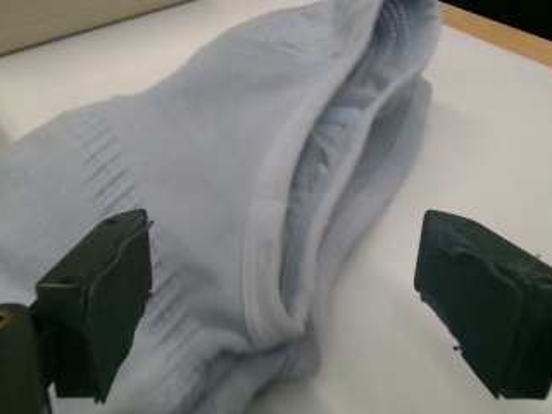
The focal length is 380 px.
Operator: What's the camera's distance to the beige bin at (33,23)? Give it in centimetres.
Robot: It's 27 centimeters away.
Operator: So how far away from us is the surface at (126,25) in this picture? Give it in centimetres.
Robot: Maybe 32 centimeters.
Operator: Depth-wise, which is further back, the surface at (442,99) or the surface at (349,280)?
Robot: I'd go with the surface at (442,99).
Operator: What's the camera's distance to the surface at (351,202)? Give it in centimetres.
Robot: Looks like 19 centimeters.
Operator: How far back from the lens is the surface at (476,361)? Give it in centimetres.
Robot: I'd estimate 8 centimeters.
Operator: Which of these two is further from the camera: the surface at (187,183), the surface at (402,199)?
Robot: the surface at (402,199)
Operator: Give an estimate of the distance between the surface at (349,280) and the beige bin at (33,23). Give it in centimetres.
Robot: 29 centimeters or so.
